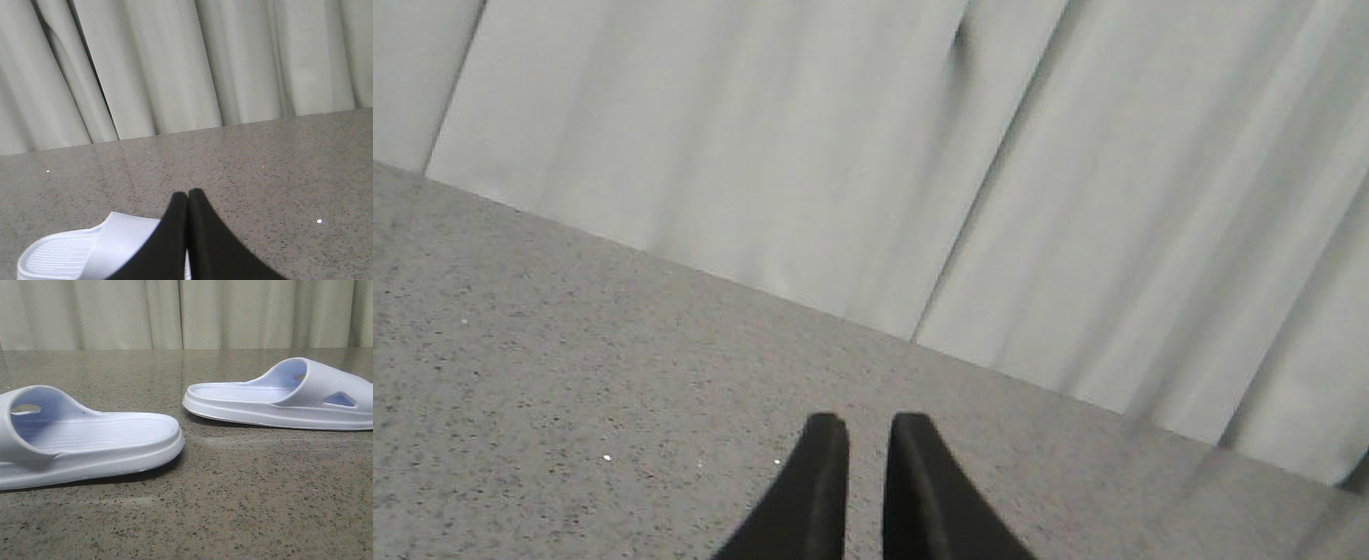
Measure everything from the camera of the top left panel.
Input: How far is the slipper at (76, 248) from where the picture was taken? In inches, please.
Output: 14.1 in.
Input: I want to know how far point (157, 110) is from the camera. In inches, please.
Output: 27.8 in.
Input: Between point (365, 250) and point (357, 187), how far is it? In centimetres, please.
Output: 11.3 cm.
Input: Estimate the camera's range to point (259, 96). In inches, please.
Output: 25.2 in.
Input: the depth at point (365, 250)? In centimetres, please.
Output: 30.1 cm.
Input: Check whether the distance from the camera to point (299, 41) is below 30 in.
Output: Yes.
